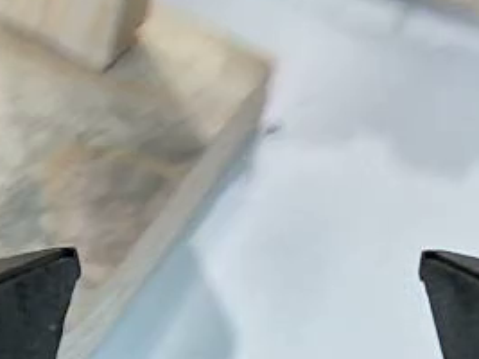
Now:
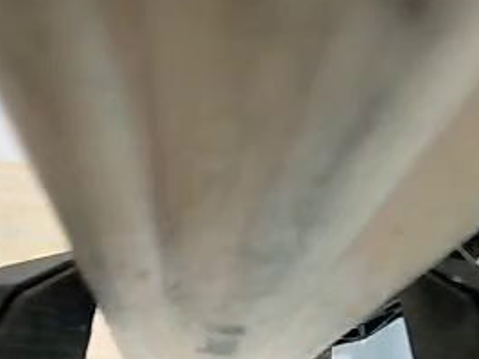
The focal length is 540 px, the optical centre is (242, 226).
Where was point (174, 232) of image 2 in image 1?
moved
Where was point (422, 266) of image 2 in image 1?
moved
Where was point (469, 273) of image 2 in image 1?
on the gripper
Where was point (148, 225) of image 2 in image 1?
moved
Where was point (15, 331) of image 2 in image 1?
on the gripper
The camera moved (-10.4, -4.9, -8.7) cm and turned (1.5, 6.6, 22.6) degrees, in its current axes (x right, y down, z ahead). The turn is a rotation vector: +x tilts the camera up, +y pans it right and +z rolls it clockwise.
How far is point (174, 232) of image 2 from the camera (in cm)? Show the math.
Match in image 1: it moved, so can't triangulate
Estimated depth ≈ 6.4 cm
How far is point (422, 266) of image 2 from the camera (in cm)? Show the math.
Match in image 1: it moved, so can't triangulate
Estimated depth ≈ 7.6 cm
